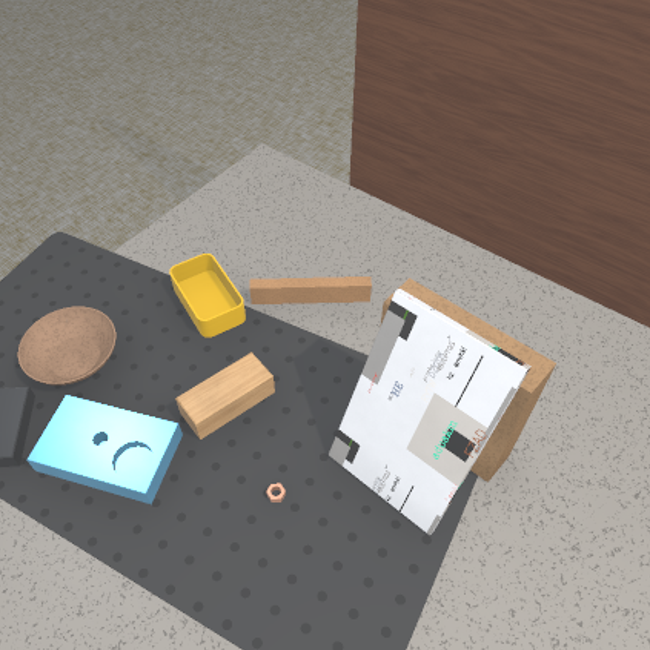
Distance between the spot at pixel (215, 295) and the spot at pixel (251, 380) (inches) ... 5 in
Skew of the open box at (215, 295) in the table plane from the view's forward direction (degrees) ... 31 degrees
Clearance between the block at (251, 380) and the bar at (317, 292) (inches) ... 3 in
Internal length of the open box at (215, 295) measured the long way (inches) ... 3 in
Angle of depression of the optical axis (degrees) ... 51 degrees
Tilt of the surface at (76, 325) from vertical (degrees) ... 49 degrees
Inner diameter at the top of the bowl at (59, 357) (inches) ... 3 in
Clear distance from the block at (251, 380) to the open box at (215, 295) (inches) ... 2 in
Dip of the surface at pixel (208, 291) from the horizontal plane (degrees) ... 0 degrees
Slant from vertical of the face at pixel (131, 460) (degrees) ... 89 degrees
